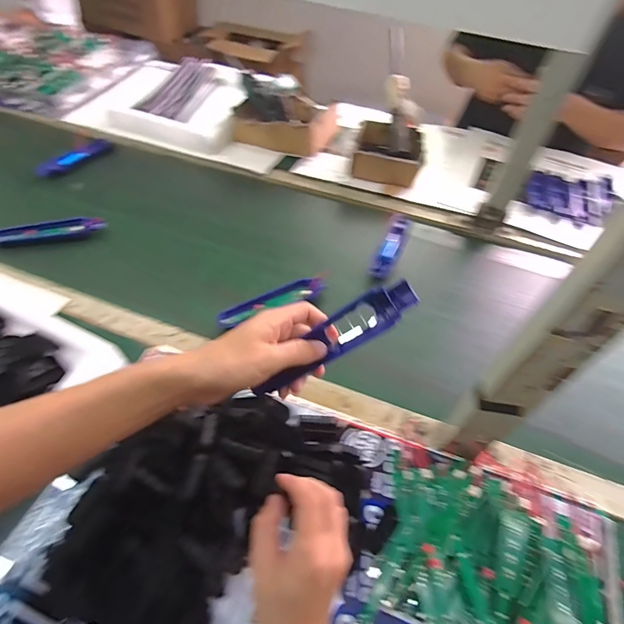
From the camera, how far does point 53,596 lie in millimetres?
334

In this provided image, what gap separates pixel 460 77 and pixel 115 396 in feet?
3.557

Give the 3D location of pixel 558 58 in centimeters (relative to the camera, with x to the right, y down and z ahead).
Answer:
(34.8, -35.7, 53.3)

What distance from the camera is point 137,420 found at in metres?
0.300

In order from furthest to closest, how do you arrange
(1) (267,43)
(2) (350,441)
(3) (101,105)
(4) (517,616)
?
(1) (267,43) → (3) (101,105) → (2) (350,441) → (4) (517,616)

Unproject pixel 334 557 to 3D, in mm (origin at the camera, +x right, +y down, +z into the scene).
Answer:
(18, 197, 304)

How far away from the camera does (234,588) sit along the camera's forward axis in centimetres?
34.7

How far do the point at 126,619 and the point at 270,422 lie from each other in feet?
0.676

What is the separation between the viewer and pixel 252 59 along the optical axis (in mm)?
2241

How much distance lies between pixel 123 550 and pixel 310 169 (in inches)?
28.41

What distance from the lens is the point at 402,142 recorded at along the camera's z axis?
0.837 metres

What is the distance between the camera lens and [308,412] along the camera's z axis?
45.8cm

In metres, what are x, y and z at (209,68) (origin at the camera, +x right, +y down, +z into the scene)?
(-0.278, -0.660, 1.022)

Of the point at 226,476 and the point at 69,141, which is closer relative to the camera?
the point at 226,476

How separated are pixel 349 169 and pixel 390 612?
722mm

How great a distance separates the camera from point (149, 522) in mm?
345

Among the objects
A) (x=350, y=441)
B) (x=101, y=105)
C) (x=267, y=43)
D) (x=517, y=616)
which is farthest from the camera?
(x=267, y=43)

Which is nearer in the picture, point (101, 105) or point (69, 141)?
point (69, 141)

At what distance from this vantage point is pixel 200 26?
220.8cm

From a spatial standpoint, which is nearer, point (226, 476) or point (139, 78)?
point (226, 476)

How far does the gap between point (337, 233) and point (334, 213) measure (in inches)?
1.55

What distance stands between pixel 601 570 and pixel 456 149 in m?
0.827

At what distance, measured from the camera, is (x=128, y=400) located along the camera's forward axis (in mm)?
290
